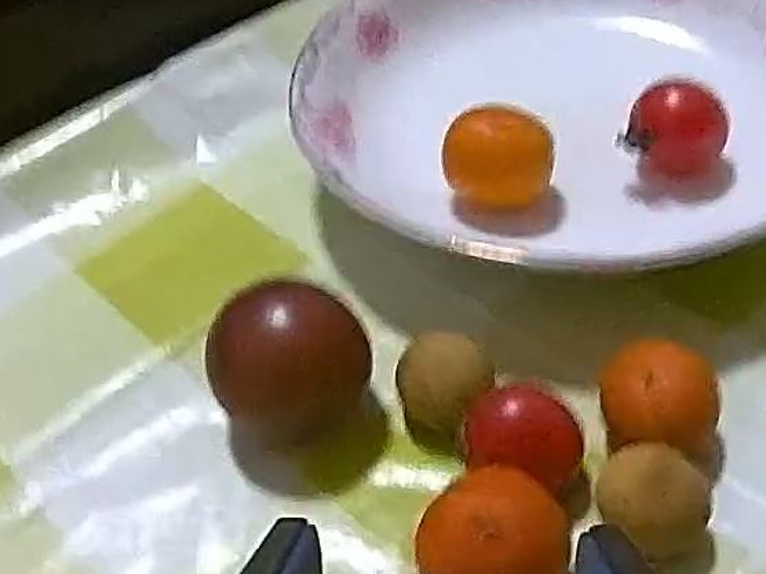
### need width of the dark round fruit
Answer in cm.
4.1

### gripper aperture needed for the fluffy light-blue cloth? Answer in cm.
can't see any fluffy light-blue cloth

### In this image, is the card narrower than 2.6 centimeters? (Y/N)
card not visible

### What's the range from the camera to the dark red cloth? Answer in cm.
not in view

